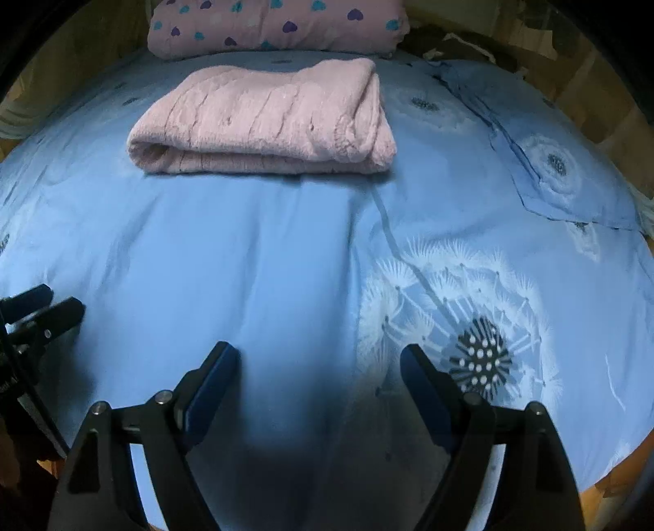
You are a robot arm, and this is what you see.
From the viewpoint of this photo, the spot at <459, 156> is 22.2 cm away.
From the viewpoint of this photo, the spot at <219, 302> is 12.3 cm away.
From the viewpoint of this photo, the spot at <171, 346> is 10.9 cm away.
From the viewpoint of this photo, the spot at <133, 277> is 12.7 cm away.
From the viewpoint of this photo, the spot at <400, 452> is 9.2 cm away.
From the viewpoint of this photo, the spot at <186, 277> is 12.9 cm away.
